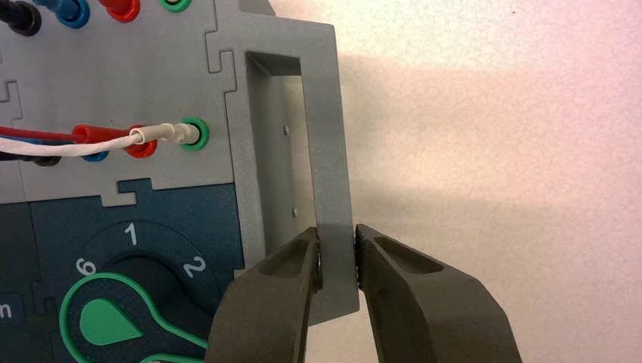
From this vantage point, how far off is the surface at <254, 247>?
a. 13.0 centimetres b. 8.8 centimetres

a. 13.0 centimetres

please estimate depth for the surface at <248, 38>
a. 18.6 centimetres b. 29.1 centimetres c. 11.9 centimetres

c. 11.9 centimetres

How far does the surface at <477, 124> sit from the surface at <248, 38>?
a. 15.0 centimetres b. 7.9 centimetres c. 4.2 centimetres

a. 15.0 centimetres

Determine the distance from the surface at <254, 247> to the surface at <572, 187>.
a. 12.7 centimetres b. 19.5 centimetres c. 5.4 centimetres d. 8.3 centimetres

b. 19.5 centimetres

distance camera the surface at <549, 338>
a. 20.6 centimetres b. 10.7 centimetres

a. 20.6 centimetres

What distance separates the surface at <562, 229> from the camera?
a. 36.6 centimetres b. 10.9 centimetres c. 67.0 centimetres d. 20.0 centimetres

d. 20.0 centimetres

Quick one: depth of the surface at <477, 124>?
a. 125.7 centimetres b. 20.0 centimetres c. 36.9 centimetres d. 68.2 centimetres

b. 20.0 centimetres

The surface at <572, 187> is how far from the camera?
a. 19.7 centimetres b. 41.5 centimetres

a. 19.7 centimetres

